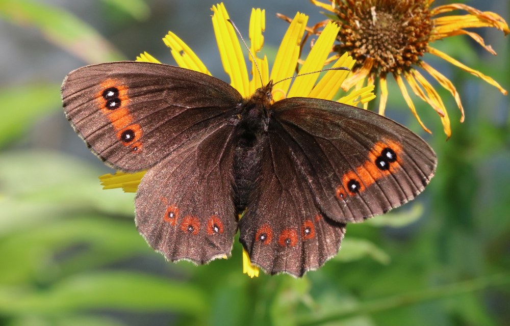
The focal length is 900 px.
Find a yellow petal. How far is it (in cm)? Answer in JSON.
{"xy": [288, 55], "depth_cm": 10.7}
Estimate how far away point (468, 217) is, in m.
0.133
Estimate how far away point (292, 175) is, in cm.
10.3
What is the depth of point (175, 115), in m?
0.106
